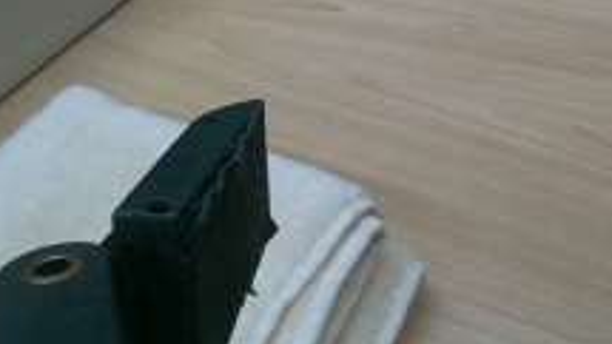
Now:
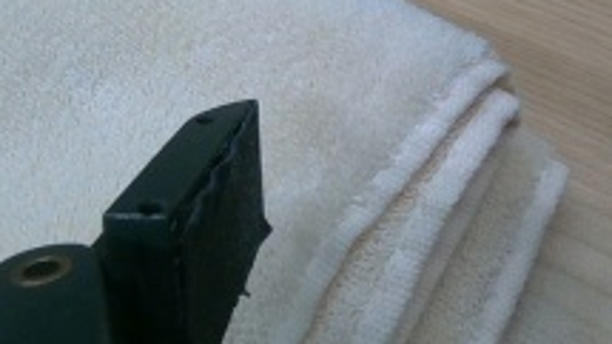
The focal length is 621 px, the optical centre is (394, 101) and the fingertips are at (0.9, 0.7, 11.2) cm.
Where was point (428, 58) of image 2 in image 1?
[327, 199]
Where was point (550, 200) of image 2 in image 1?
[412, 286]
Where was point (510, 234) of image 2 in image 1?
[386, 307]
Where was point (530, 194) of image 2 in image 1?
[398, 282]
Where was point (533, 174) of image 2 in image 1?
[400, 270]
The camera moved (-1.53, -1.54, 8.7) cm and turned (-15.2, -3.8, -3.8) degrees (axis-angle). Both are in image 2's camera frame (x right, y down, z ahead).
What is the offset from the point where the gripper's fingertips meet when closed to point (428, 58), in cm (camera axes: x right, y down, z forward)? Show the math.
In image 1: (327, 199)
Lens distortion: small
With the camera's turn undone = (327, 199) rotated by (15.2, 3.8, 3.8) degrees = (368, 30)
Shift in x = 368 − 428 = -60 px
Pixels from centre = 368 − 394 = -26 px
Depth = (focal length × move right − pixels from centre × move ahead) ÷ shift = (621 × (-1.53) − (-26) × 8.7) ÷ (-60) = (-950.13 − (-226.2)) ÷ (-60) = -723.93 ÷ (-60) = 12.1 cm
Right of the camera = (x − centre x) × depth ÷ focal length = (428 − 394) × 12.1 ÷ 621 = 0.7 cm
Down from the camera = (y − centre y) × depth ÷ focal length = (58 − 101) × 12.1 ÷ 621 = -0.8 cm
From the fingertips = (right, down, depth) − fingertips = (0.7, -0.8, 12.1) − (0.9, 0.7, 11.2) = (-0.2, -1.5, 0.9) cm
If I closed now, would that point be between the fingertips? maybe
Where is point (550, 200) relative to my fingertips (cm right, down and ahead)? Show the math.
In image 1: (412, 286)
Lens distortion: small
With the camera's turn undone = (412, 286) rotated by (15.2, 3.8, 3.8) degrees = (445, 119)
Shift in x = 445 − 550 = -105 px
Pixels from centre = 445 − 394 = 51 px
Depth = (focal length × move right − pixels from centre × move ahead) ÷ shift = (621 × (-1.53) − 51 × 8.7) ÷ (-105) = (-950.13 − 443.7) ÷ (-105) = -1393.83 ÷ (-105) = 13.3 cm
Right of the camera = (x − centre x) × depth ÷ focal length = (550 − 394) × 13.3 ÷ 621 = 3.3 cm
Down from the camera = (y − centre y) × depth ÷ focal length = (200 − 101) × 13.3 ÷ 621 = 2.1 cm
From the fingertips = (right, down, depth) − fingertips = (3.3, 2.1, 13.3) − (0.9, 0.7, 11.2) = (2.4, 1.4, 2.1) cm
If I closed now, would that point be between the fingertips? no
